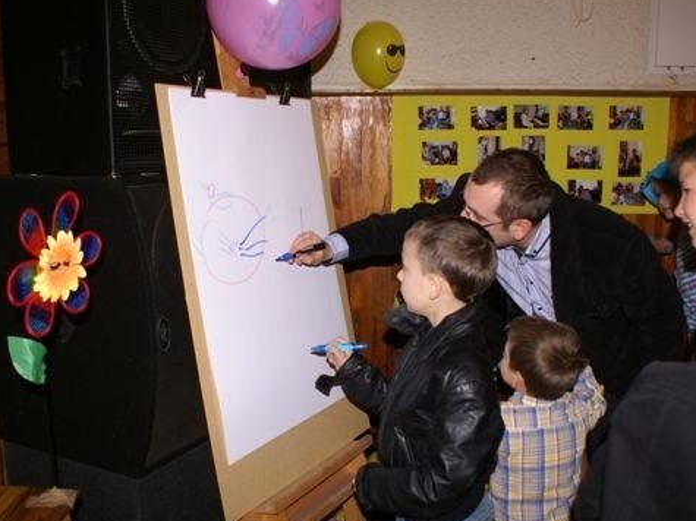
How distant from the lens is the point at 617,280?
1.92 meters

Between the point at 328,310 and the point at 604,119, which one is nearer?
the point at 328,310

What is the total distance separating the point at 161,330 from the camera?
1.61 metres

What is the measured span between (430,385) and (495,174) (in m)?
0.72

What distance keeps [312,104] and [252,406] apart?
1.01 metres

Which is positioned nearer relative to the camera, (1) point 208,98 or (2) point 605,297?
(1) point 208,98

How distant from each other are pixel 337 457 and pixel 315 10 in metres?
1.22

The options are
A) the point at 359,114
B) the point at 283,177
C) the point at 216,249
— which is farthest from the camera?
the point at 359,114

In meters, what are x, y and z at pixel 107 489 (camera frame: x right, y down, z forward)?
(-0.66, 0.63, 1.69)

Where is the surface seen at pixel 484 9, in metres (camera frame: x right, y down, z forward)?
(0.61, -1.13, 2.89)

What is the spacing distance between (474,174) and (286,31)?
693mm

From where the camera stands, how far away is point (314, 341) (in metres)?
1.85

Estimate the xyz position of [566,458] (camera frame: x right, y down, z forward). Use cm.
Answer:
(57, 52, 167)

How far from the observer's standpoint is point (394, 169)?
9.63ft

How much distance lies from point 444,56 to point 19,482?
2389 millimetres

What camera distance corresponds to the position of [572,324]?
6.50 ft

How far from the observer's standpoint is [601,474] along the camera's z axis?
1.18m

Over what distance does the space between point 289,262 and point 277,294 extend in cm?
12

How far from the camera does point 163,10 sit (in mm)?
1703

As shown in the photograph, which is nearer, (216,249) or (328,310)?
(216,249)

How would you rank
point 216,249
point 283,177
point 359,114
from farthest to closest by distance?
point 359,114 > point 283,177 > point 216,249

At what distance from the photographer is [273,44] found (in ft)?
5.39

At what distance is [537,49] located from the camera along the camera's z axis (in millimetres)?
2934
